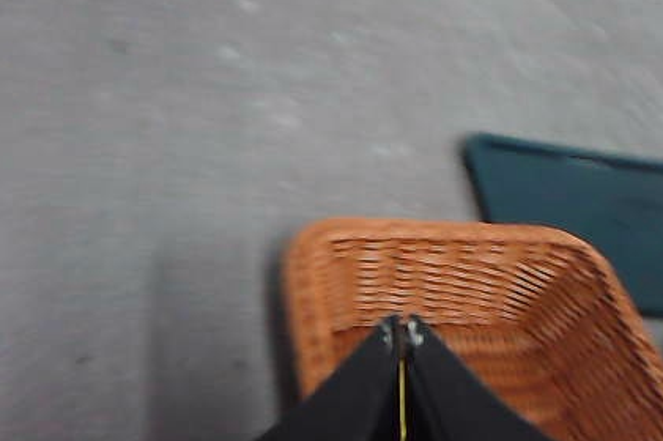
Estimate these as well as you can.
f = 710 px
How far must the end effector move forward until its tips are level with the basket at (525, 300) in centimeters? Answer in JSON.

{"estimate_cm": 26.7}

how much left or right till im lined up with the basket
(Unit: centimeters) Answer in JSON. Positive means right.

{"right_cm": 7.4}

